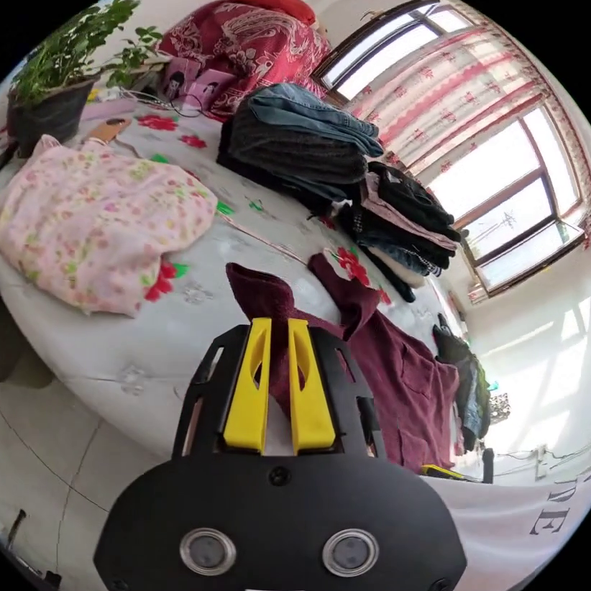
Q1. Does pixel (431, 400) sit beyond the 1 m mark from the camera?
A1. nope

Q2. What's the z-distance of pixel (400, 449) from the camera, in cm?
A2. 41 cm

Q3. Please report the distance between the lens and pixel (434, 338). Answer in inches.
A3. 40 in

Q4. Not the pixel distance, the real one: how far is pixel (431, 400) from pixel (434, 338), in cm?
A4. 53 cm

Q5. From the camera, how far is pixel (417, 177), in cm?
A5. 159 cm

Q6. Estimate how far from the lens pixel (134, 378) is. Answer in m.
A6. 0.19 m

